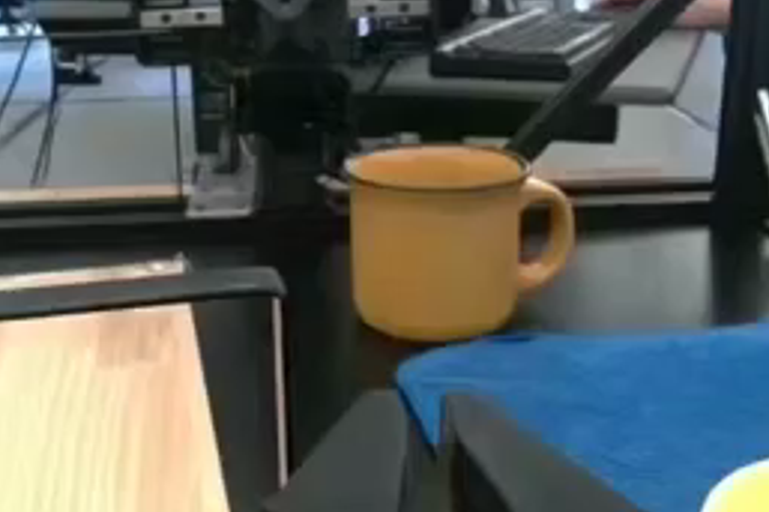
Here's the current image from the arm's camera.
### Would shoving the blue cloth located at (662, 408) rightward bring it closer to the middle of the picture?
no

### If the blue cloth located at (662, 408) were slid straight up to the top edge of the photo, would it still be in the right half?
yes

